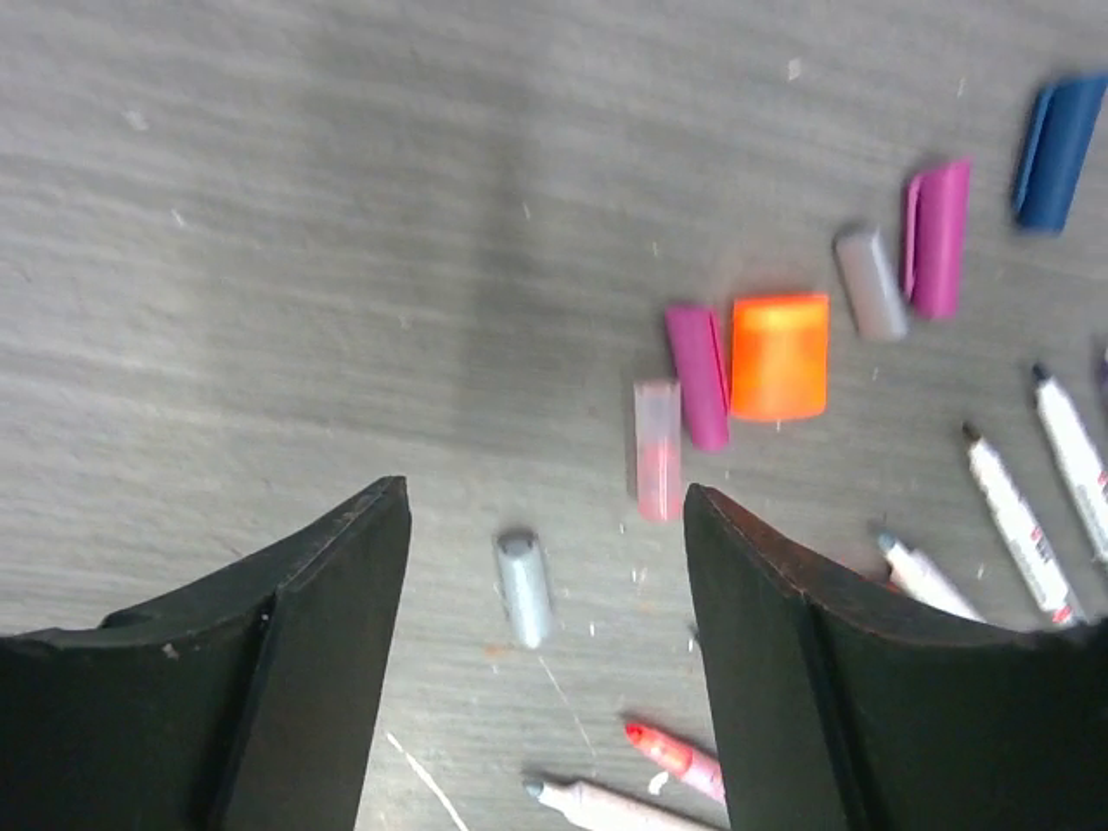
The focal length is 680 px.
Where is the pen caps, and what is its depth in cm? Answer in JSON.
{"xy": [779, 355], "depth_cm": 18.1}
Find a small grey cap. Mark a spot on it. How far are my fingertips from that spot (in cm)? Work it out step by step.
Where the fingertips would meet: pixel (544, 495), depth ≈ 14.9 cm
Small grey cap: pixel (523, 591), depth ≈ 20.1 cm
Ahead = object depth - fingertip depth = 20.1 - 14.9 = 5.2 cm
Right of the fingertips ≈ -0.7 cm
Down from the fingertips ≈ 3.4 cm
Straight-line distance = sqrt(ahead^2 + right^2 + down^2) = sqrt(5.2^2 + (-0.7)^2 + 3.4^2) = 6.3 cm
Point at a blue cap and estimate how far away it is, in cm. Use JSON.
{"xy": [1056, 154], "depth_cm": 18.0}
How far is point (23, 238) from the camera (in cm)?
15.8
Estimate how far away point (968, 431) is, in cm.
20.8
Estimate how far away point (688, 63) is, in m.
0.17
